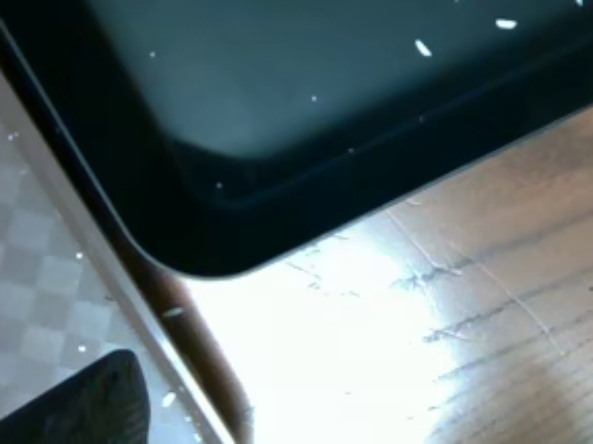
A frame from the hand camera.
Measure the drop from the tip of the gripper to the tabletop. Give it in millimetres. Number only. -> 134
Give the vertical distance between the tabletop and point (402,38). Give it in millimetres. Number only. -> 0
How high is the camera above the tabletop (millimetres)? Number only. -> 218
